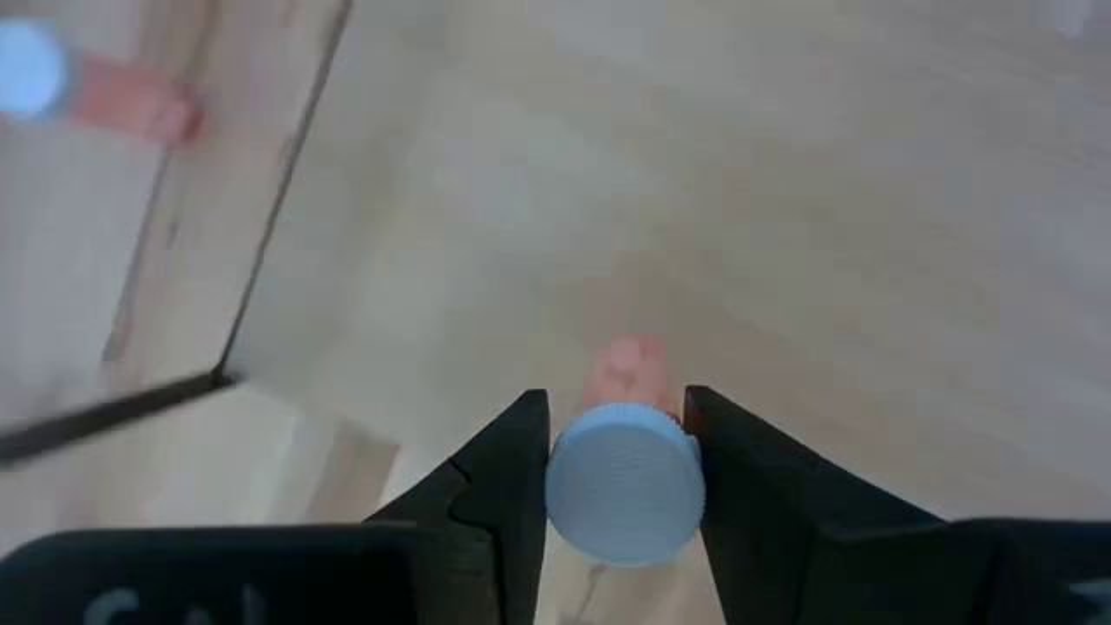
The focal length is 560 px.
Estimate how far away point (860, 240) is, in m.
0.208
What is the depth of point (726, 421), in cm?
8.9
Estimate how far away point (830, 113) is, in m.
0.202
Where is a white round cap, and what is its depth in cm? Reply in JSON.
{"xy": [627, 486], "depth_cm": 8.6}
